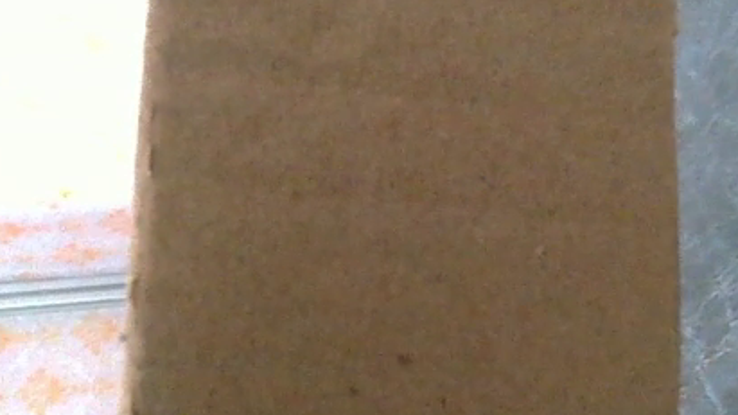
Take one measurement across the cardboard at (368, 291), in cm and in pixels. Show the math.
Actual span ≈ 4.1 cm
Opposite edges: (131, 291), (676, 291)
Span in pixels = 676 - 131 = 545 px
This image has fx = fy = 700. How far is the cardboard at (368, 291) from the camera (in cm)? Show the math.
Depth = focal length × actual span / span in pixels = 700 × 4.1 / 545 = 5.3 cm
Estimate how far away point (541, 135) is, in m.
0.054
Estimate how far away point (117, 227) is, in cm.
76.9
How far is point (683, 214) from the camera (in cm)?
32.2
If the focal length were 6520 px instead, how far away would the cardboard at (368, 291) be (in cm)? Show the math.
Depth = focal length × actual span / span in pixels = 6520 × 4.1 / 545 = 49.0 cm
